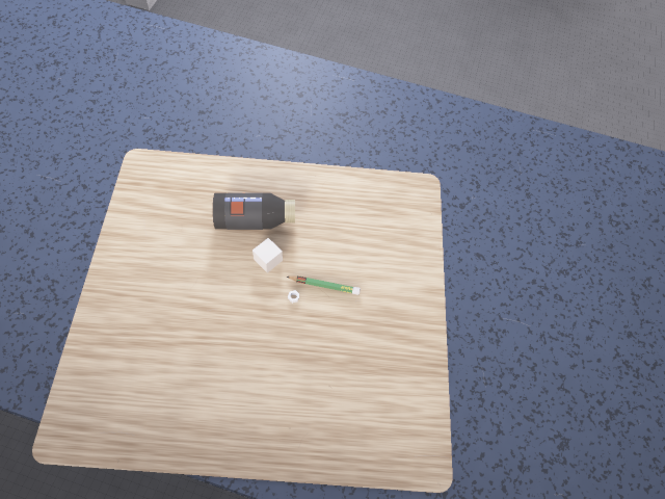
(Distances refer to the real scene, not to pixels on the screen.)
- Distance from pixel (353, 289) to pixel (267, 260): 4.4 inches
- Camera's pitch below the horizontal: 62°
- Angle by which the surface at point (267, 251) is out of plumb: 90°
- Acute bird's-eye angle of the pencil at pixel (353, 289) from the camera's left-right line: 11°
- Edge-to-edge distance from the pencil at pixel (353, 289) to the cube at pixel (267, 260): 0.9 inches
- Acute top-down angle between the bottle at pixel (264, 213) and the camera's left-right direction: 2°
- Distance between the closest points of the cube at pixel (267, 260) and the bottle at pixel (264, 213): 0.7 inches
